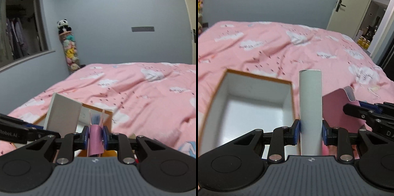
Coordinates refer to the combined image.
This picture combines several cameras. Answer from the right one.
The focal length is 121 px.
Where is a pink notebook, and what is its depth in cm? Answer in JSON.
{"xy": [341, 108], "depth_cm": 20.3}
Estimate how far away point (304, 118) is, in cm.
13.6
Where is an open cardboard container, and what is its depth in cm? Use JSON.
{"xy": [246, 102], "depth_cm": 37.7}
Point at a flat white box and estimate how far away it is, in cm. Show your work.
Position in the image: (310, 105)
Endpoints: (300, 112), (322, 112)
Span in pixels = 322 - 300 = 22 px
Real span ~ 2.6 cm
Depth = focal length * real span / span in pixels = 121 * 2.6 / 22 = 14.3 cm
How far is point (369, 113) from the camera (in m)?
0.159
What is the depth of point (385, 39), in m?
1.780
